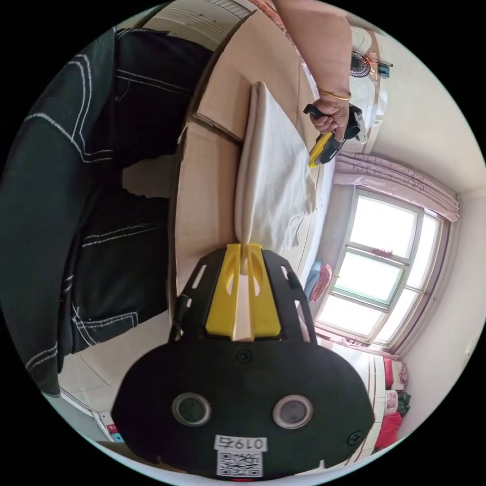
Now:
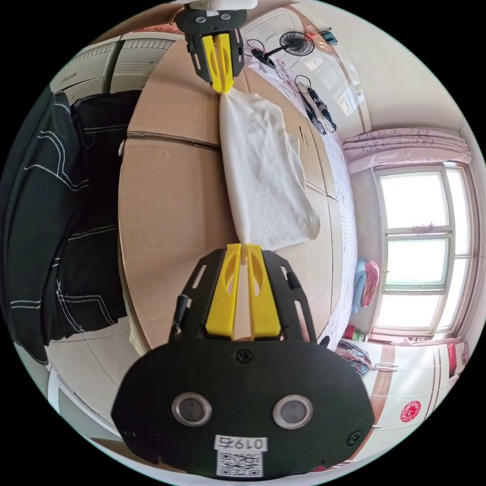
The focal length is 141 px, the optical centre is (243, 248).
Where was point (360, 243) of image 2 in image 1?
[320, 247]
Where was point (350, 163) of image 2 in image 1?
[337, 174]
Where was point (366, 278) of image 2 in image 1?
[318, 277]
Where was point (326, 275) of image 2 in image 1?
[297, 264]
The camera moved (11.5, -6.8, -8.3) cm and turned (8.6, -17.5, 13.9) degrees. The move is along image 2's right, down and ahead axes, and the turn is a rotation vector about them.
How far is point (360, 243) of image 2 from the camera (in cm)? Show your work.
Match in image 1: (320, 247)
Lens distortion: too large to triangulate
Estimated depth ≈ 265.3 cm
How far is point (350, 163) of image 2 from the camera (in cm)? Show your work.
Match in image 1: (337, 174)
Lens distortion: too large to triangulate
Estimated depth ≈ 232.0 cm
